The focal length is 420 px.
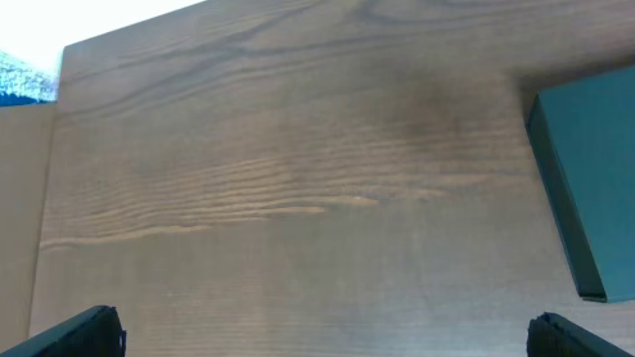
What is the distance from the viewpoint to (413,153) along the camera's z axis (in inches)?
18.55

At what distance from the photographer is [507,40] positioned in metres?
0.468

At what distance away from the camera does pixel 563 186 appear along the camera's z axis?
1.132 feet

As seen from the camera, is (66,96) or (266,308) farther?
(66,96)

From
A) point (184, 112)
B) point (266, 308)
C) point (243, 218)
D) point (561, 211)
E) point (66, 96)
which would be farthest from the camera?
point (66, 96)

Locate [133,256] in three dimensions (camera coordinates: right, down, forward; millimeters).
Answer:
(-250, 105, 567)

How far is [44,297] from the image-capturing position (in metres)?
0.602

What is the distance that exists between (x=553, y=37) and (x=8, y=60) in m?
0.753

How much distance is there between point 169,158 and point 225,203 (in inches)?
4.73

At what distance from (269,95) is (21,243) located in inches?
16.80

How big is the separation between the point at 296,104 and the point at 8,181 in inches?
17.27

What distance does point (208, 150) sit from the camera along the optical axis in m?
0.570

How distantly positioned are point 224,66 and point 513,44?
0.378 metres

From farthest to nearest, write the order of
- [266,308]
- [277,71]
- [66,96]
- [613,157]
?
[66,96]
[277,71]
[266,308]
[613,157]

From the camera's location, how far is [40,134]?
67.1 centimetres

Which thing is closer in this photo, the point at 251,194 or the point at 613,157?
the point at 613,157

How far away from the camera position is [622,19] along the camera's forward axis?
431 millimetres

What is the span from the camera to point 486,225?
42.4cm

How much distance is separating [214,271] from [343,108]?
0.846 feet

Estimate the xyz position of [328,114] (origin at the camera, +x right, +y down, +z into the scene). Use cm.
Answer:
(1.4, -7.9, 52.1)

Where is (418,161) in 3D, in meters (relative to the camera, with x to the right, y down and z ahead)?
(0.113, -0.019, 0.466)

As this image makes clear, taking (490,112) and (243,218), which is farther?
(243,218)

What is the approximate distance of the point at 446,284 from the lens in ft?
1.387
